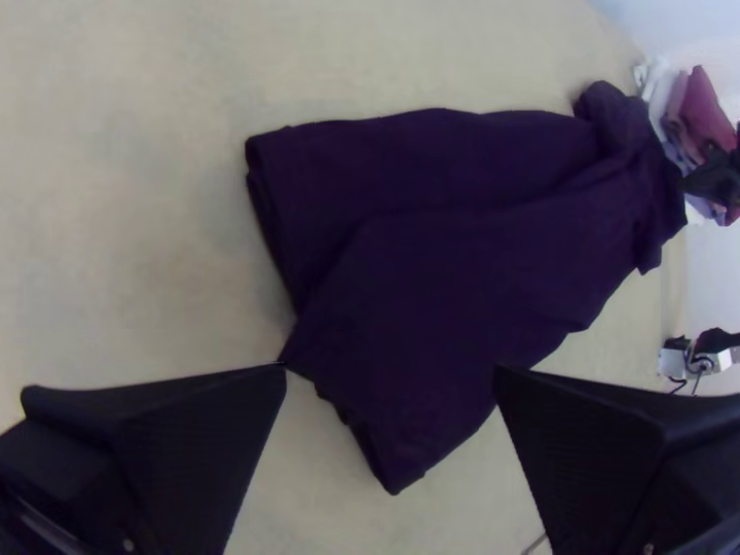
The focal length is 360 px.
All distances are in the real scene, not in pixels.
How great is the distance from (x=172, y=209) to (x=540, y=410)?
0.576ft

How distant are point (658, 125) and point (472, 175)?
52.3 centimetres

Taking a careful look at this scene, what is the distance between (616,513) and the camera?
4.4cm

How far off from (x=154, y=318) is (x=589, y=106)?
0.44 meters

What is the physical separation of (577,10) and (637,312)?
0.49m

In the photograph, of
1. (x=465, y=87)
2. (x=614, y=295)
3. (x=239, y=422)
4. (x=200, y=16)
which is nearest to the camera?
(x=239, y=422)

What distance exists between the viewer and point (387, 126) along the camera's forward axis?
20.2 centimetres

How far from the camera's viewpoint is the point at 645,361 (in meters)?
0.45

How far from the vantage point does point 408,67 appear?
21.9 centimetres

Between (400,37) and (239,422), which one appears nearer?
(239,422)

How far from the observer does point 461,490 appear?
24.8cm

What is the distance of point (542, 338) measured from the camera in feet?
0.85

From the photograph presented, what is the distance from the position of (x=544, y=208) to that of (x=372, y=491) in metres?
0.24

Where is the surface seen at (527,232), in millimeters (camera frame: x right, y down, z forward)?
(110, -32, 231)

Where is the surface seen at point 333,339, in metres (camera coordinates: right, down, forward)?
(-0.018, 0.031, 0.175)

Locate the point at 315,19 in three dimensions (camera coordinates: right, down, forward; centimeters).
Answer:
(-3.8, -16.9, 18.6)

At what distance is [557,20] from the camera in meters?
0.33

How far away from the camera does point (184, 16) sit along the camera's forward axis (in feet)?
0.48

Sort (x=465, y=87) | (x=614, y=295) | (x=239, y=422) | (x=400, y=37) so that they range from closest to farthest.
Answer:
(x=239, y=422)
(x=400, y=37)
(x=465, y=87)
(x=614, y=295)

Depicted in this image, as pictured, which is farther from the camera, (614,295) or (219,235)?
(614,295)

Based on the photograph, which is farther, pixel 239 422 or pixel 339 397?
pixel 339 397

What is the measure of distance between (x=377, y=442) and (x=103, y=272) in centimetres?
17.6

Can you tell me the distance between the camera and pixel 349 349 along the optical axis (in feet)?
0.59
